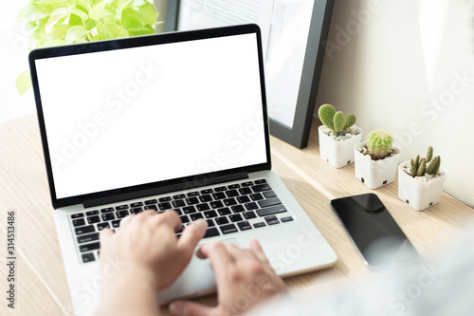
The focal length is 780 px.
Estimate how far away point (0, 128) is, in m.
1.22
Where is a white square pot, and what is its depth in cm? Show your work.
Position in the image: (375, 168)
Endpoints: (355, 162), (395, 174)
Size in pixels = sqrt((395 - 355)^2 + (174 - 162)^2) = 42 px
True size: about 5.7 cm
Distance = focal length * true size / size in pixels = 780 * 5.7 / 42 = 105.9 cm
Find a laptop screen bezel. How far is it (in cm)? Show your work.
Position in the image: (138, 44)
Endpoints: (40, 125), (264, 83)
Size in pixels = sqrt((264 - 40)^2 + (125 - 83)^2) = 228 px
True size: about 29.0 cm
Distance = focal length * true size / size in pixels = 780 * 29.0 / 228 = 99.2 cm
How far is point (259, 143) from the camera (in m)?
1.06
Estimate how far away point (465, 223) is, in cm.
101.5
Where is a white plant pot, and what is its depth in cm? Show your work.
Position in the image: (420, 189)
Endpoints: (398, 185), (442, 193)
Size in pixels = sqrt((442 - 398)^2 + (193 - 185)^2) = 45 px
True size: about 5.8 cm
Distance = focal length * true size / size in pixels = 780 * 5.8 / 45 = 100.5 cm
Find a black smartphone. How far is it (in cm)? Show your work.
Position in the image: (373, 231)
Endpoints: (340, 197), (404, 262)
Size in pixels = sqrt((404 - 340)^2 + (262 - 197)^2) = 91 px
True size: about 11.4 cm
Distance = focal length * true size / size in pixels = 780 * 11.4 / 91 = 97.7 cm
